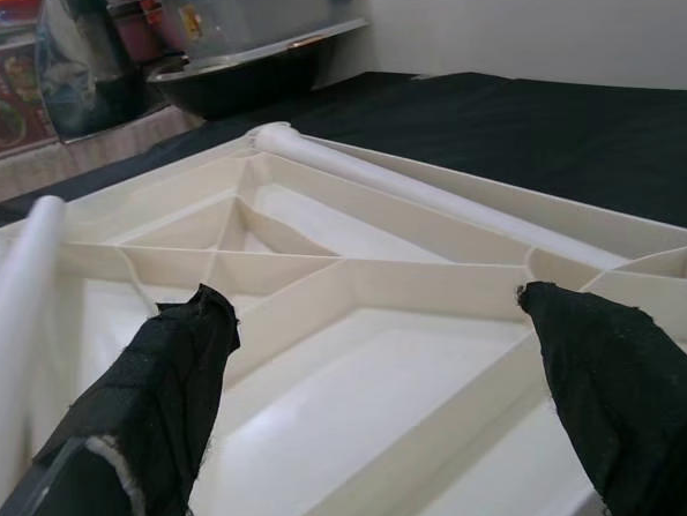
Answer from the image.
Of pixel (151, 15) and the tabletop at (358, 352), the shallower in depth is the tabletop at (358, 352).
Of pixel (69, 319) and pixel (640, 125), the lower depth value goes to pixel (69, 319).
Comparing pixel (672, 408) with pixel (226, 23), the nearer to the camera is pixel (672, 408).
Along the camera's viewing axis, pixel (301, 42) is 78 centimetres out.
